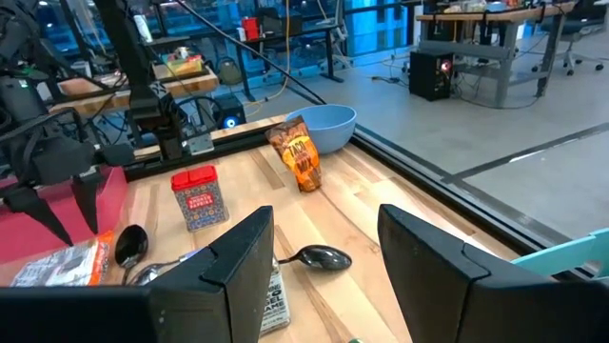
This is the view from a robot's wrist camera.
### Want the small red spice tin located at (195, 186) farther from the image centre? Push it from which side, right or left?
Options: right | left
right

### Scanning this image right to left, as in Arabic, would you reach the small red spice tin located at (195, 186) before or after the centre?
Options: before | after
after

